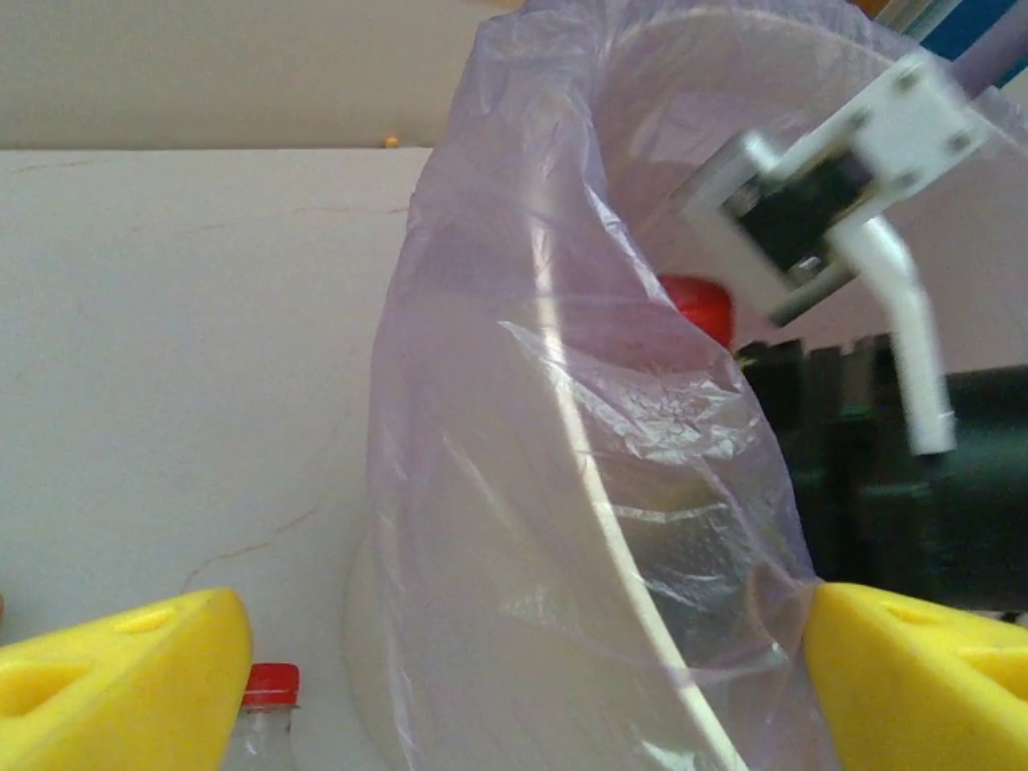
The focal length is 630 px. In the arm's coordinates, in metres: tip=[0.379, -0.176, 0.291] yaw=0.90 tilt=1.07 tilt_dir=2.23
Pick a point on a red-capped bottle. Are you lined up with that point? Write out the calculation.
Red-capped bottle: at (269, 709)
Going straight down, the gripper lands at: (525, 619)
Gap right in the picture ≈ -0.021 m
Gap up in the picture ≈ 0.009 m (measured parallel to the ground, though from here the point appears below the landing spot)
Picture right, in the arm's axes = (cos(yaw), sin(yaw)) = (cos(0.90), sin(0.90)) = (0.622, 0.783)
Picture up, in the arm's axes = (-sin(yaw), cos(yaw)) = (-0.783, 0.622)
Move = gap right × picture right + gap up × picture up = -0.021 × (0.622, 0.783) + 0.009 × (-0.783, 0.622) = (-0.020, -0.011) m
Goal = tip + move = (0.379, -0.176) + (-0.020, -0.011) = (0.359, -0.187) m
Distance to move = √((-0.020)² + (-0.011)²) = 0.023 m
Lined up (within 0.02 m)? 0.023 ≥ 0.02, so no
